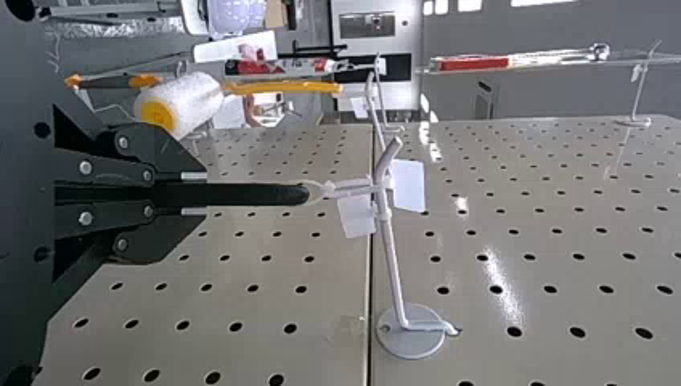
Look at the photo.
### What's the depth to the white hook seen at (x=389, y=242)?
About 0.147 m.

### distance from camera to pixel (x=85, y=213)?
About 0.099 m.

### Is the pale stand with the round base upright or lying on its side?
It is upright.

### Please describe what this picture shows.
A black robotic gripper reaches towards a slender pale stand with a round base on a perforated metal surface, with a paint roller and other items in the background.

